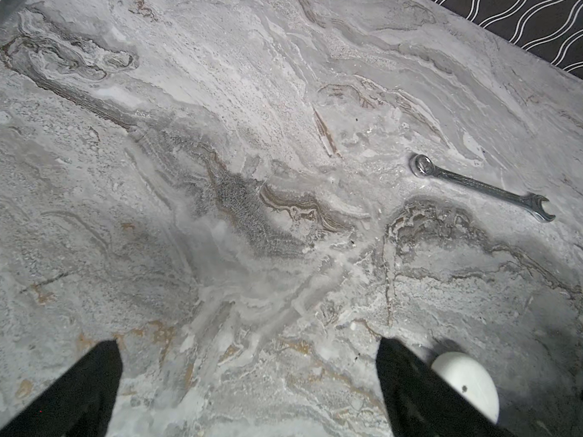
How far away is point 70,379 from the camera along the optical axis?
72 mm

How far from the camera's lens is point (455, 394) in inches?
3.20

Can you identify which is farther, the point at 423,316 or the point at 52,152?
the point at 423,316

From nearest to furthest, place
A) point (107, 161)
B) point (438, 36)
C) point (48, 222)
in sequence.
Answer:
point (48, 222)
point (107, 161)
point (438, 36)

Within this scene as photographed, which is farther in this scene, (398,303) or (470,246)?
(470,246)

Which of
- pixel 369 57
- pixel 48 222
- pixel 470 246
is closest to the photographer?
pixel 48 222

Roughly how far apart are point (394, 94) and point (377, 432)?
0.980 ft

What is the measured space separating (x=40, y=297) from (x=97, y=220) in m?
0.05

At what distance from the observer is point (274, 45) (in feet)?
0.95

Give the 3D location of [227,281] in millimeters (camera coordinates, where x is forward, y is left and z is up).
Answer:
(206, 48, -43)

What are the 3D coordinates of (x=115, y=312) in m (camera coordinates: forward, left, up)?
(0.173, 0.114, -0.057)

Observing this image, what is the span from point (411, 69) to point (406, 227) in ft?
0.65

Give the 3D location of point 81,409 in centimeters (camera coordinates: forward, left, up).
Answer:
(7.2, 5.6, -4.7)

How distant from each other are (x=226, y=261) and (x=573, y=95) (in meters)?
0.56

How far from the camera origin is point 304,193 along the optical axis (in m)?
0.25

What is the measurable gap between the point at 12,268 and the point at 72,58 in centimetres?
16.3

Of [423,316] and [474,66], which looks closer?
[423,316]

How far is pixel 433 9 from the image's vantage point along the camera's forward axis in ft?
1.38

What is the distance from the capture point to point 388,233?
27.1 centimetres

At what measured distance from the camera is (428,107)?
13.64 inches

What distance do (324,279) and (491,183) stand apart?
0.764 feet

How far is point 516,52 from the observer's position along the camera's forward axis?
0.46 meters

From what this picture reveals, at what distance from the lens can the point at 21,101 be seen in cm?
18.2
